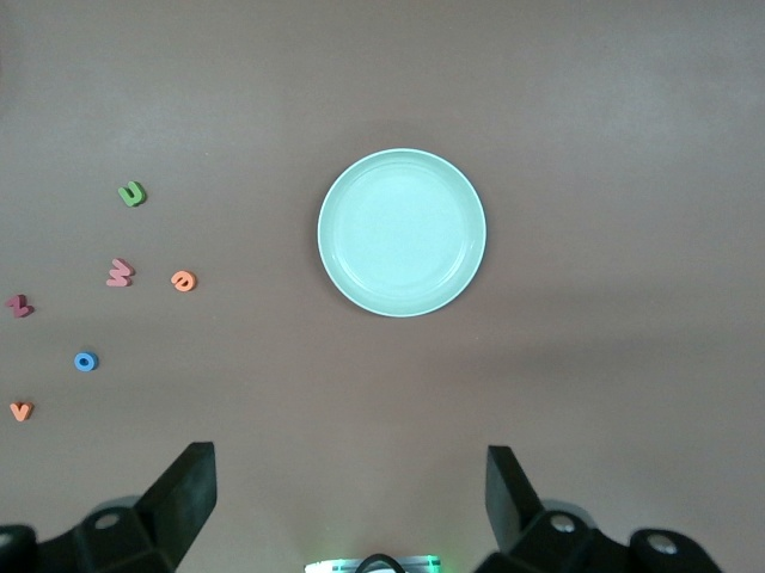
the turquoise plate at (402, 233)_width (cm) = 19.7
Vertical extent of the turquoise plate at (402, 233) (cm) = 2.0
